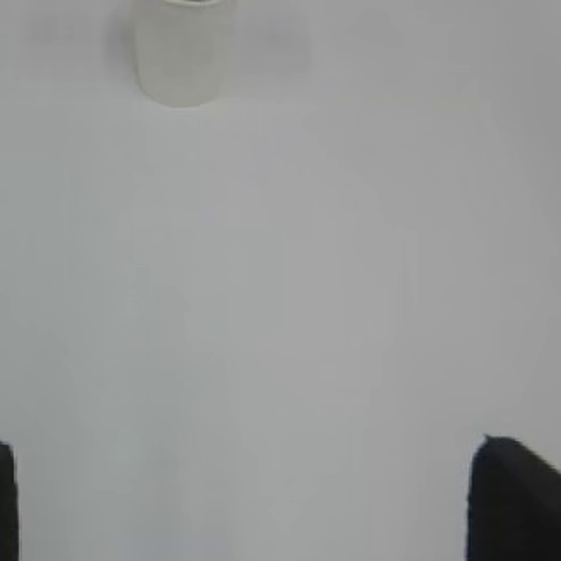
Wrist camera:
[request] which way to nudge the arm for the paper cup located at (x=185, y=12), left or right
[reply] left
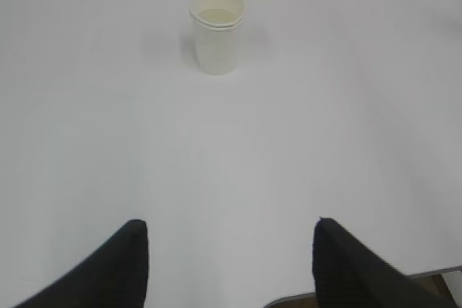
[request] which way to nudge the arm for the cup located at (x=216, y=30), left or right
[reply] left
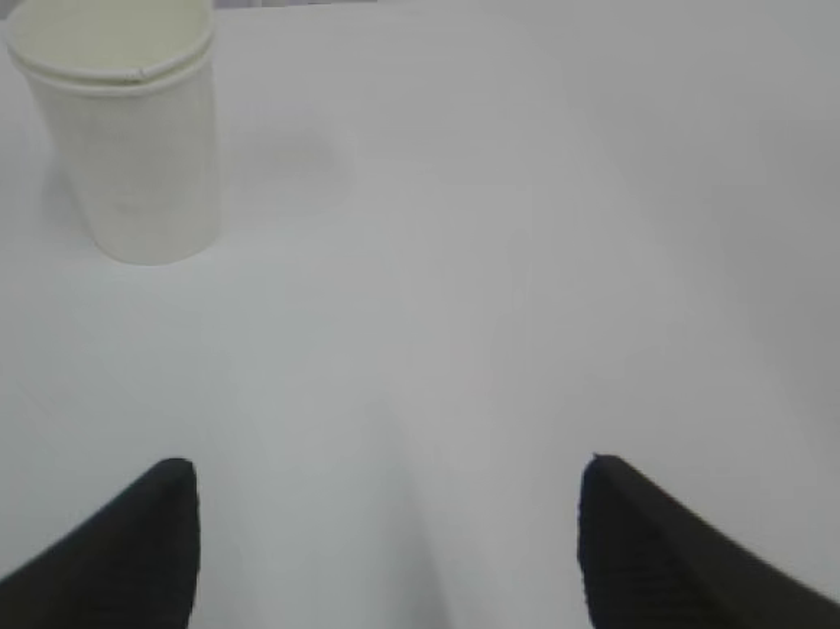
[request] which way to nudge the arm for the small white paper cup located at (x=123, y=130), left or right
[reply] left
